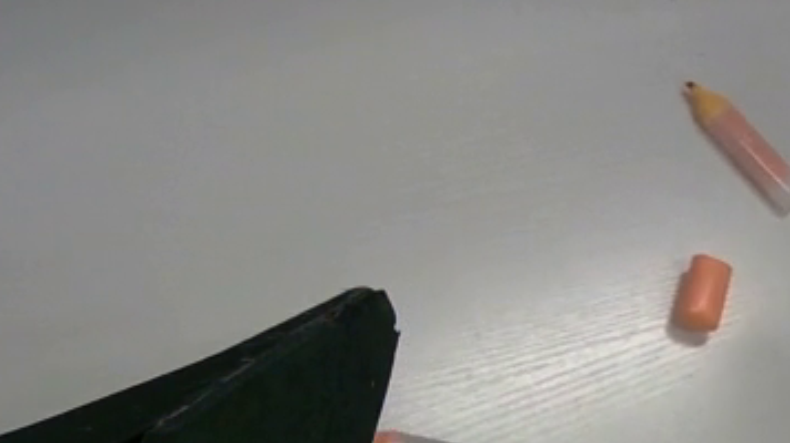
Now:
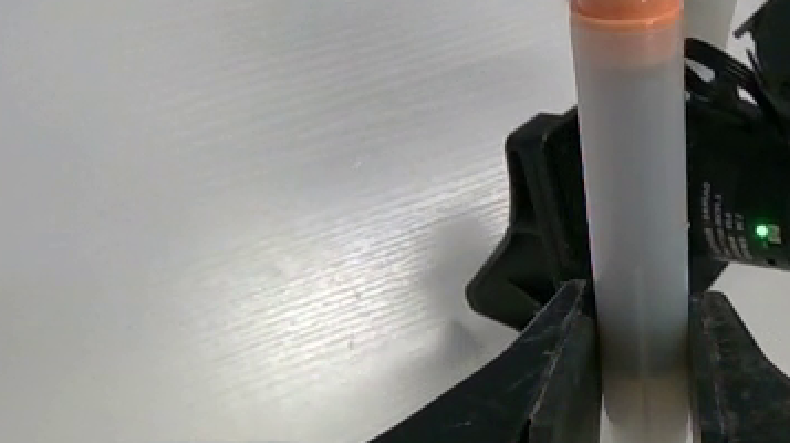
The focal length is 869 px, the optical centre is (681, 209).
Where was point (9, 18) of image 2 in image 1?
[237, 97]
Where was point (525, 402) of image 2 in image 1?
on the gripper
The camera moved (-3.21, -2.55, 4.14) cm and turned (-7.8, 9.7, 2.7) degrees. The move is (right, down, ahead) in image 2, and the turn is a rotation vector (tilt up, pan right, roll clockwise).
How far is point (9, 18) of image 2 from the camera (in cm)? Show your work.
Match in image 1: (237, 97)
Lens distortion: too large to triangulate
Estimated depth ≈ 35.6 cm
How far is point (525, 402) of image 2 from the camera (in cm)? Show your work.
Match in image 1: it moves with the camera, so can't triangulate
Estimated depth ≈ 9.3 cm
